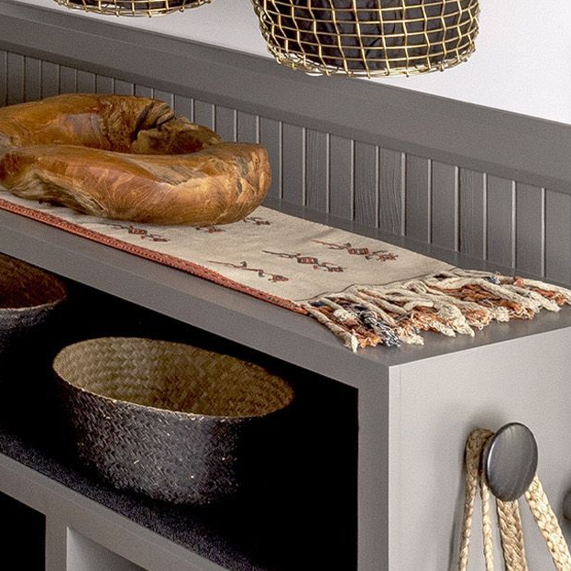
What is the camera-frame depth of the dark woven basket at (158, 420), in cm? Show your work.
Opposite edges: (51, 365), (278, 429)
Actual size across the view ≈ 26.4 cm
Size in the image = sqrt((278 - 51)^2 + (429 - 365)^2) = 236 px
Focal length ≈ 1820 px
Depth = focal length * actual size / size in the image = 1820 * 26.4 / 236 = 203.6 cm
